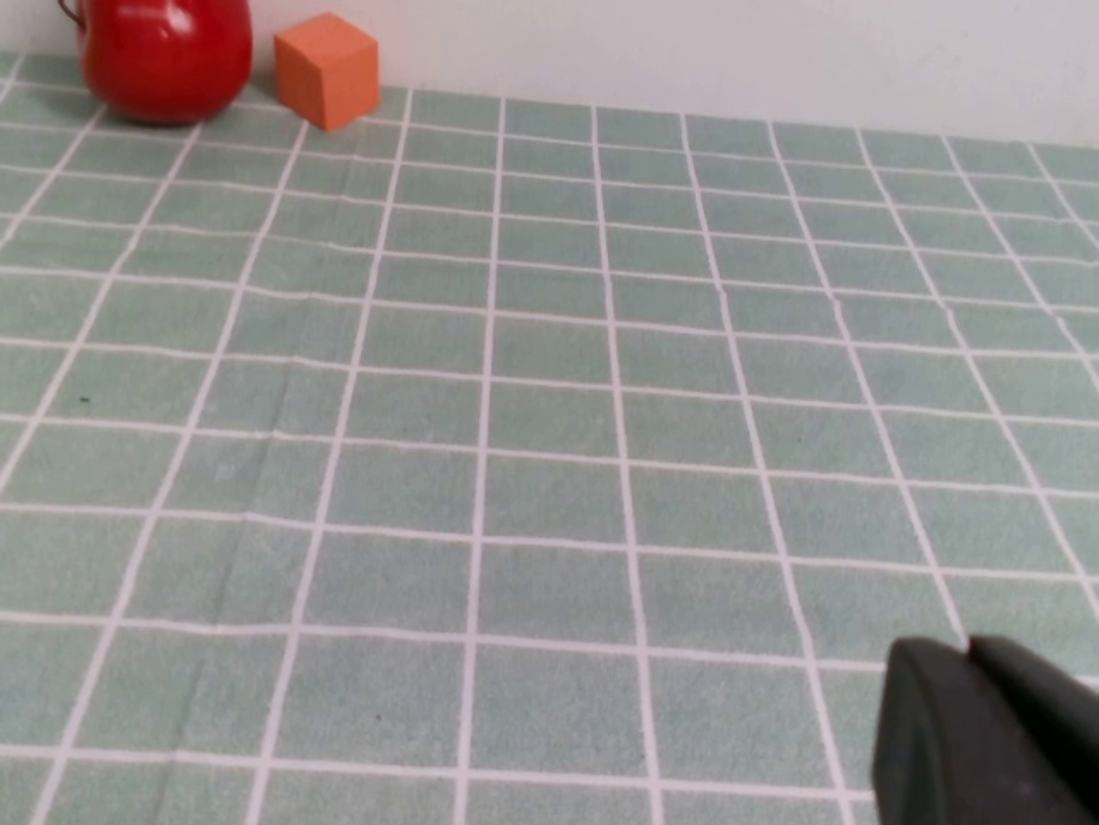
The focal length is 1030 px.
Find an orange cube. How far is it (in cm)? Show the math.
Location: (327, 61)
Endpoints: (277, 72), (378, 72)
Apparent size = 378 - 277 = 101 px
Real size ≈ 4.7 cm
Depth = focal length · real size / apparent size = 1030 · 4.7 / 101 = 47.9 cm
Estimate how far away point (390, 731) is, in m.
0.26
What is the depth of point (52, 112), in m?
0.47
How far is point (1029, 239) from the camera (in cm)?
47.3
